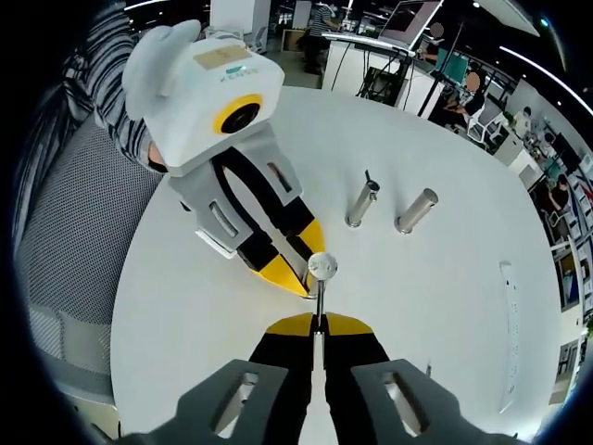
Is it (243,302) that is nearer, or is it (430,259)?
(243,302)

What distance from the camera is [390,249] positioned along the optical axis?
0.209 meters

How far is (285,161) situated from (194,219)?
0.434ft

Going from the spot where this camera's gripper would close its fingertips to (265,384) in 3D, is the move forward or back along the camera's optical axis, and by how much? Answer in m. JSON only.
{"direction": "back", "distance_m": 0.081}

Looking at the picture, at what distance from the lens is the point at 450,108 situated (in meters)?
1.432

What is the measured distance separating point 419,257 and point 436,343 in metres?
0.108

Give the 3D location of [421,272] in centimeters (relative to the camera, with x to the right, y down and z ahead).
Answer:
(13.1, 5.2, 19.9)

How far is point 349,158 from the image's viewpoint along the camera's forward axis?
0.278 m

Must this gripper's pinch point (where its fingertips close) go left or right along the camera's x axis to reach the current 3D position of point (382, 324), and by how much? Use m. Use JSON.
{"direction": "right", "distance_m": 0.067}

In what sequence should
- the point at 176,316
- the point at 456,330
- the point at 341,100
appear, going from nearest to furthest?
the point at 176,316, the point at 456,330, the point at 341,100

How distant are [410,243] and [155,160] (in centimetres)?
26.9

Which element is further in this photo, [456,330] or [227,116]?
[456,330]

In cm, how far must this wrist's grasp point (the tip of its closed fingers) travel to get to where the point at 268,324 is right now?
5.6

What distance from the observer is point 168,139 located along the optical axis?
0.220ft

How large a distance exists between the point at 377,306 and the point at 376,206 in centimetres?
12.3

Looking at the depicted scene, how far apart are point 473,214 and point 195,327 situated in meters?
0.439

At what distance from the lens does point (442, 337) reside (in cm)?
15.9

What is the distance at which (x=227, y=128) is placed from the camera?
3.13 inches

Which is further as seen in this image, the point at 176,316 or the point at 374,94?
the point at 374,94

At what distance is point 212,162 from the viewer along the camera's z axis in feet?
0.367

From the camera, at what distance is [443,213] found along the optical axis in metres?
0.252

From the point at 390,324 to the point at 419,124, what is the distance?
48.7cm

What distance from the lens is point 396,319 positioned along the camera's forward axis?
16.9 centimetres

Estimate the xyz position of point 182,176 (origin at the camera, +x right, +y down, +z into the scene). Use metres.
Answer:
(-0.078, -0.032, 0.101)

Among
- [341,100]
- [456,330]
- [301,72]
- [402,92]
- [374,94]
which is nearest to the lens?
[456,330]

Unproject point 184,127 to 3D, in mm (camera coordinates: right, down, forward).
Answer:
(-53, -43, 63)

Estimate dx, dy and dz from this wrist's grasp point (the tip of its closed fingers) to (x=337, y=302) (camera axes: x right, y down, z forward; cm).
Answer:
(2.3, 0.9, 4.8)
